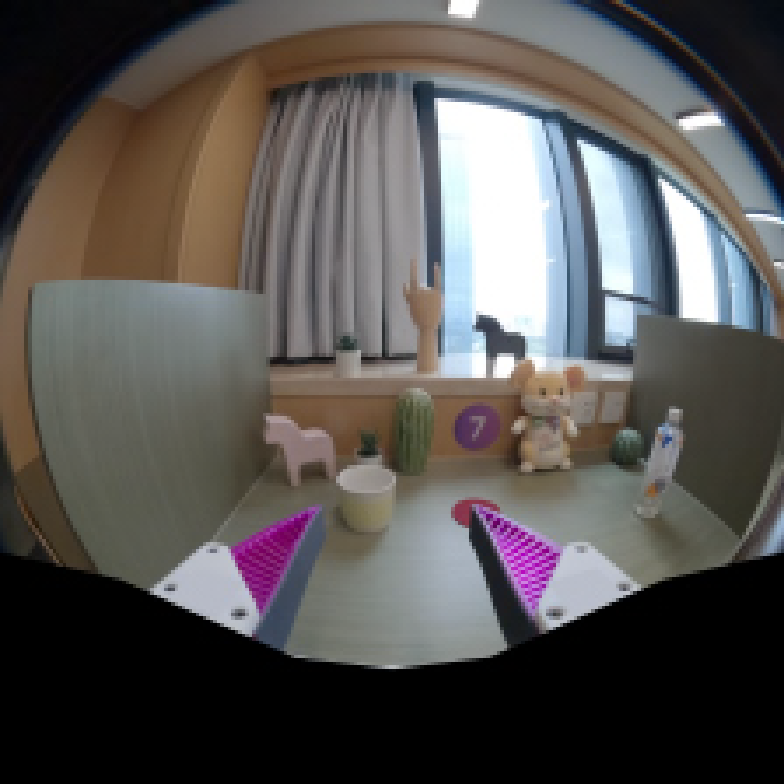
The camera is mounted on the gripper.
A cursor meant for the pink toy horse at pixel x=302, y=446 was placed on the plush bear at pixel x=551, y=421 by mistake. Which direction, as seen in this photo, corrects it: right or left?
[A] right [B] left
[B] left
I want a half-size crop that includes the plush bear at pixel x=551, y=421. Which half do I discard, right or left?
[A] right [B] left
[B] left
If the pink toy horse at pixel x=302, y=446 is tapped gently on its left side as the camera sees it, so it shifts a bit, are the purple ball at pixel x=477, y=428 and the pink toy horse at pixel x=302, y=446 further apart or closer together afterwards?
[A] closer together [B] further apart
[A] closer together
